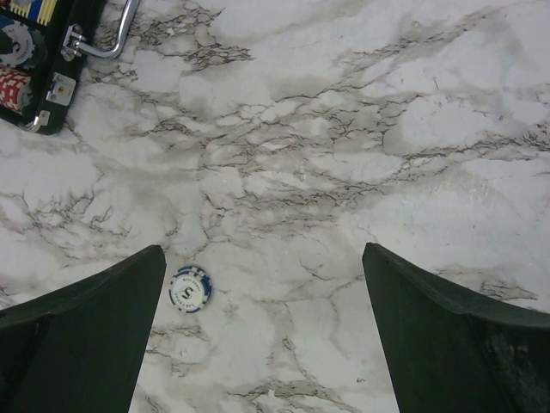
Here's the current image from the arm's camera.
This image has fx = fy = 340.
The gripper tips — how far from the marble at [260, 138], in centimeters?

approx. 18.1 cm

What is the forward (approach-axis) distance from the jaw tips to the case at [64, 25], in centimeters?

approx. 25.7 cm

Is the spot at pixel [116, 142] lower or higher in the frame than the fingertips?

higher

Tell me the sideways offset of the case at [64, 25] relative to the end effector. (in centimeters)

19.4 cm to the left

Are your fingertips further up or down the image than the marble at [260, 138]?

down

